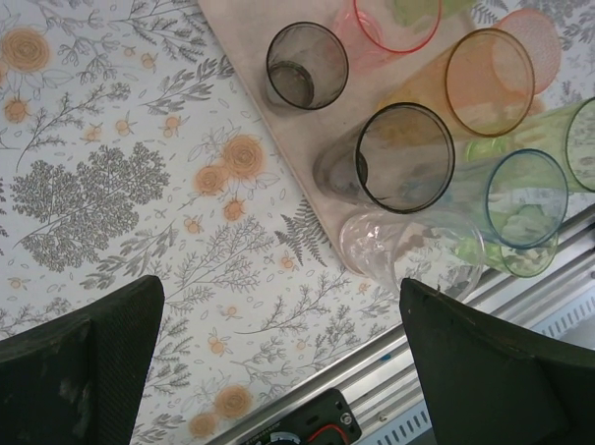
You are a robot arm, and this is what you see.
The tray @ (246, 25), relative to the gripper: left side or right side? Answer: left
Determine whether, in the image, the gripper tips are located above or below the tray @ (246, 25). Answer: below
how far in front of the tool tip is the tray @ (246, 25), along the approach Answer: ~332 millimeters
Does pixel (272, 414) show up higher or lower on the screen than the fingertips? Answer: lower
